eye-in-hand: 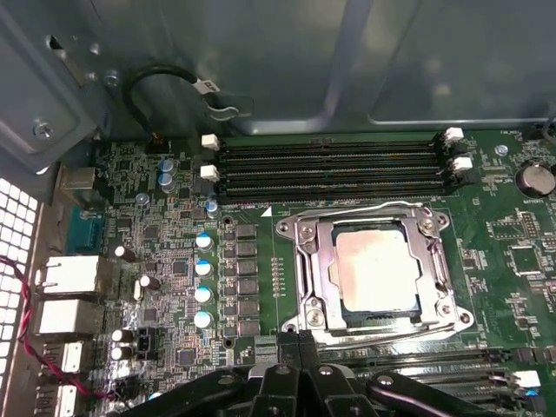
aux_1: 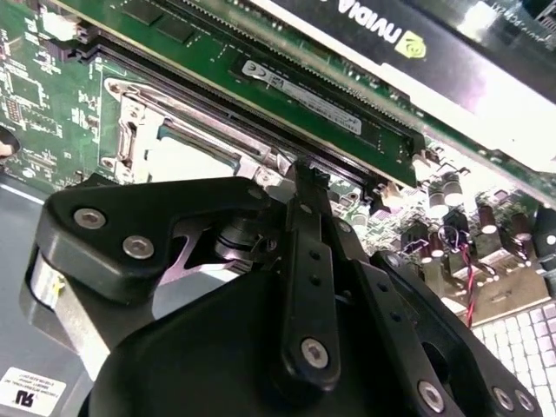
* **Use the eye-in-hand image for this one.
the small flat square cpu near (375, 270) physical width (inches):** 2
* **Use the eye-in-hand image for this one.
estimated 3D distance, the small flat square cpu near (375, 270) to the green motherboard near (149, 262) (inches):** 5
